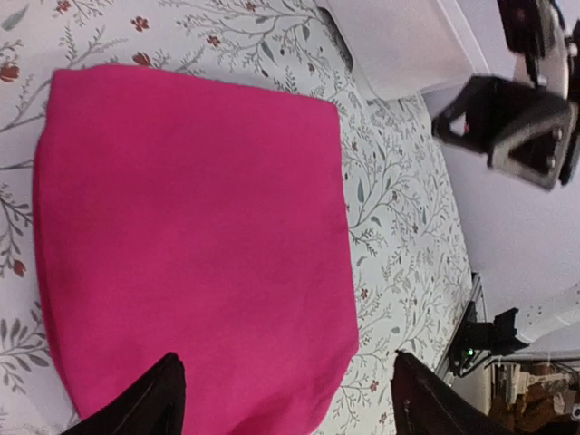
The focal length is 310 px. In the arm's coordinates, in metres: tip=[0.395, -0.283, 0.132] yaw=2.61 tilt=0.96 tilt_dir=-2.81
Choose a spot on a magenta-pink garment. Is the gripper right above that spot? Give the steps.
Magenta-pink garment: at (192, 230)
Going straight down, the gripper lands at: (166, 326)
Gap right in the image ≈ 0.016 m
Gap up in the image ≈ 0.063 m
Image right, in the arm's axes = (cos(yaw), sin(yaw)) = (cos(2.61), sin(2.61)) = (-0.862, 0.507)
Image up, in the arm's axes = (-sin(yaw), cos(yaw)) = (-0.507, -0.862)
Move = gap right × image right + gap up × image up = 0.016 × (-0.862, 0.507) + 0.063 × (-0.507, -0.862) = (-0.046, -0.046) m
Goal = tip + move = (0.395, -0.283) + (-0.046, -0.046) = (0.349, -0.329) m
Length of the move = √((-0.046)² + (-0.046)²) = 0.065 m
Lined up (within 0.02 m)? 0.065 ≥ 0.02, so no
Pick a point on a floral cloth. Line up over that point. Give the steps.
Floral cloth: at (273, 44)
Going straight down, the gripper lands at: (166, 326)
Gap right in the image ≈ 0.096 m
Gap up in the image ≈ 0.286 m
Image right, in the arm's axes = (cos(yaw), sin(yaw)) = (cos(2.61), sin(2.61)) = (-0.862, 0.507)
Image up, in the arm's axes = (-sin(yaw), cos(yaw)) = (-0.507, -0.862)
Move = gap right × image right + gap up × image up = 0.096 × (-0.862, 0.507) + 0.286 × (-0.507, -0.862) = (-0.228, -0.198) m
Goal = tip + move = (0.395, -0.283) + (-0.228, -0.198) = (0.167, -0.481) m
Length of the move = √((-0.228)² + (-0.198)²) = 0.302 m
Lined up before moving (within 0.02 m)? 0.302 ≥ 0.02, so no
